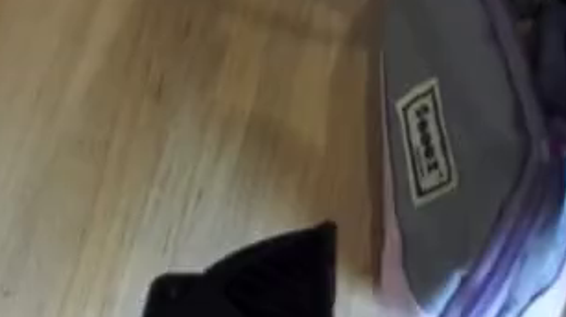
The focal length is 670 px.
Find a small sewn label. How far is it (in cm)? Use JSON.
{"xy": [419, 105], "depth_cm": 24.7}
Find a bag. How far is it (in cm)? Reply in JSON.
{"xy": [483, 234], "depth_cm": 22.2}
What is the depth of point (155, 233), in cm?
27.6
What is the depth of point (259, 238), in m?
0.28
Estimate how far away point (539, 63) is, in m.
0.21
